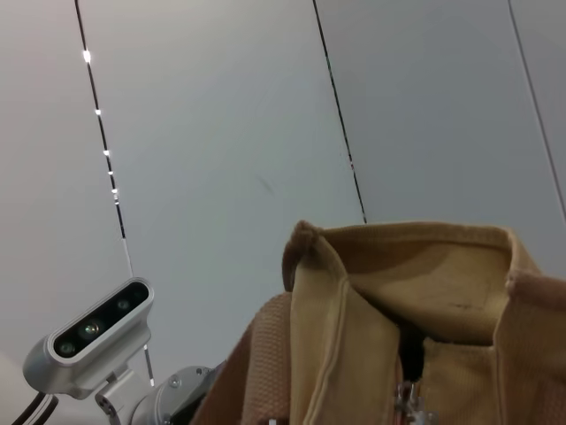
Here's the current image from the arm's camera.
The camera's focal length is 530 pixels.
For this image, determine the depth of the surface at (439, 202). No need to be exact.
80 cm
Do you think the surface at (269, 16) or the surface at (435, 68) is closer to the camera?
the surface at (435, 68)
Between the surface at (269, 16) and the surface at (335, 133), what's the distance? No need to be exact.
23 cm
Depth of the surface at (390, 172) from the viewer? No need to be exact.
87 cm
